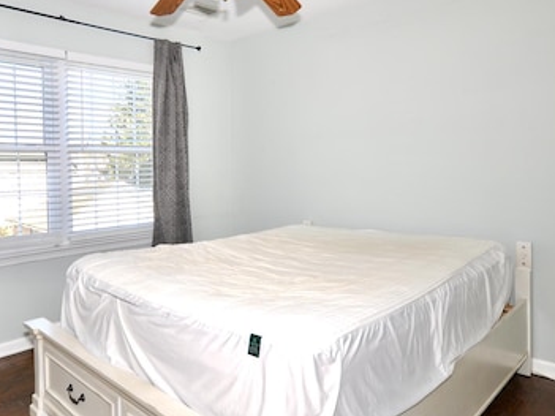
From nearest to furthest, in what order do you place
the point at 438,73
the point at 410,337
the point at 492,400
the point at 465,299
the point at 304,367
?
the point at 304,367
the point at 410,337
the point at 465,299
the point at 492,400
the point at 438,73

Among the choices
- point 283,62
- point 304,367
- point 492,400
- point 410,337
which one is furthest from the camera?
point 283,62

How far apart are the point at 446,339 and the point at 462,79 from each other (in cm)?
185

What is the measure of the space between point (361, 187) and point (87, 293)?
222cm

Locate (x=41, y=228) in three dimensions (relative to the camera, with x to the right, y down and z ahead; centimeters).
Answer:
(-168, 14, 318)

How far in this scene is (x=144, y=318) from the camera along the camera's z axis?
67.8 inches

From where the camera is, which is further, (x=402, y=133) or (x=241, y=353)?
(x=402, y=133)

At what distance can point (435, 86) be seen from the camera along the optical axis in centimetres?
318

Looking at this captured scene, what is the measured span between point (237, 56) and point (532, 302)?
3077 mm

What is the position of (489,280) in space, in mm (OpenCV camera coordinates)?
(1034, 349, 2426)

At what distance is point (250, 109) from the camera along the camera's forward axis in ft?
14.0

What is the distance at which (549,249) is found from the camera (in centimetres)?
285

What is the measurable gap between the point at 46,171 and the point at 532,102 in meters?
3.18

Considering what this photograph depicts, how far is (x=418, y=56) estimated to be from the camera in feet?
10.6

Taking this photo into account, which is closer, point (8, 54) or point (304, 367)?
point (304, 367)

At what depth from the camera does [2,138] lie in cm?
290

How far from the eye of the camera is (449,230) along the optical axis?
10.5 feet

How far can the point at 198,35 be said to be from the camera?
4.08 metres

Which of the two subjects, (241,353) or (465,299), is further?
(465,299)

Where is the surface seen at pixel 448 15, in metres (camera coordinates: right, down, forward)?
(1.12, -1.28, 3.07)

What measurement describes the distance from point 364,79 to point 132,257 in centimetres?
220

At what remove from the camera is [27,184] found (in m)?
3.07

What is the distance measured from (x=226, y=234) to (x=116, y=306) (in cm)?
263
